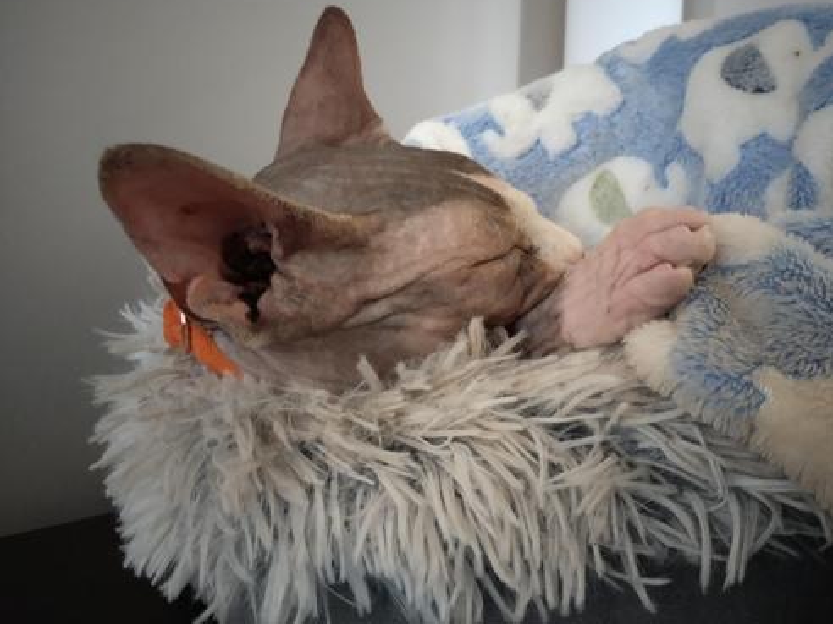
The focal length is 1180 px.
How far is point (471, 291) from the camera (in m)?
0.360
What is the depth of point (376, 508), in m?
0.289
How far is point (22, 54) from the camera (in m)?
0.477
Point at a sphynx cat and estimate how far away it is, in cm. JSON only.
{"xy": [380, 240], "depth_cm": 34.5}
